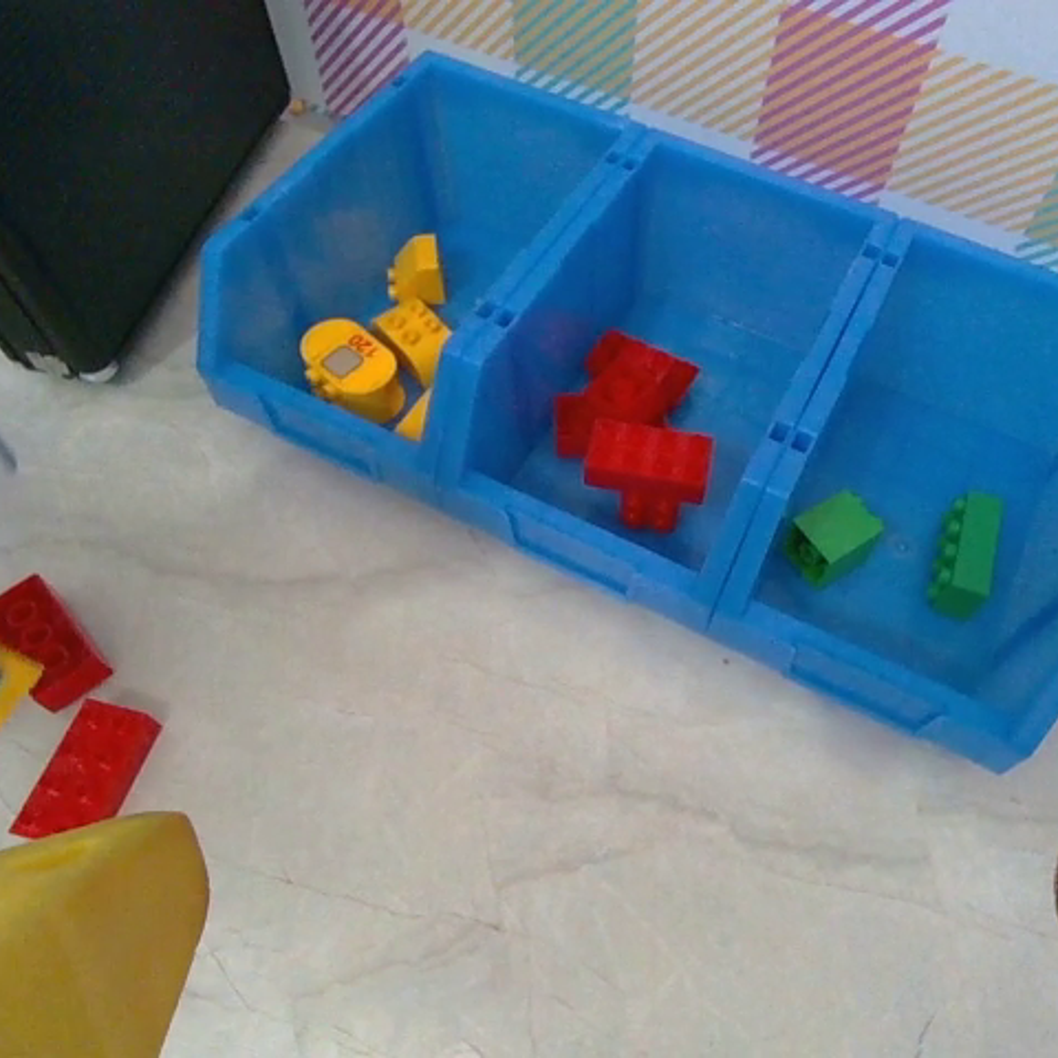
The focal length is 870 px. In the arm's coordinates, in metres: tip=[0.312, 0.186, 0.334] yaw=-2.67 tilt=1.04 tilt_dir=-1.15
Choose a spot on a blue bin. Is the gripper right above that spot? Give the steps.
Blue bin: at (607, 563)
Spot straight below the gripper: (571, 1034)
Offset right in the image ≈ 0.012 m
Offset up in the image ≈ 0.199 m
Image right, in the arm's axes = (cos(yaw), sin(yaw)) = (cos(-2.67), sin(-2.67)) = (-0.891, -0.454)
Image up, in the arm's axes = (-sin(yaw), cos(yaw)) = (0.454, -0.891)
Move = offset right × image right + offset up × image up = 0.012 × (-0.891, -0.454) + 0.199 × (0.454, -0.891) = (0.080, -0.183) m
Target = tip + move = (0.312, 0.186) + (0.080, -0.183) = (0.392, 0.003) m
Length of the move = √(0.080² + (-0.183)²) = 0.200 m
Lined up (within 0.02 m)? 0.200 ≥ 0.02, so no
